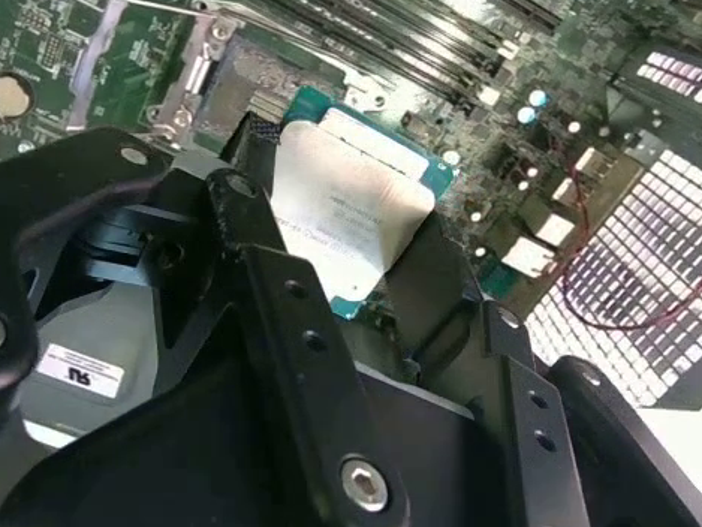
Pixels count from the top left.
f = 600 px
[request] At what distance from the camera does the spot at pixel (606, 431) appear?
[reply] 11.1 cm
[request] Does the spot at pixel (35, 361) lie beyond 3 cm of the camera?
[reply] yes
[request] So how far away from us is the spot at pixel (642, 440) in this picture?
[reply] 10.9 cm
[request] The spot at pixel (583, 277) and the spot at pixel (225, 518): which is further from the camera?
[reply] the spot at pixel (583, 277)
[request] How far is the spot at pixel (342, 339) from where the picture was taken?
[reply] 8.6 cm
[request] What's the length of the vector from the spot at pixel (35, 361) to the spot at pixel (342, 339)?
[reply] 4.0 cm
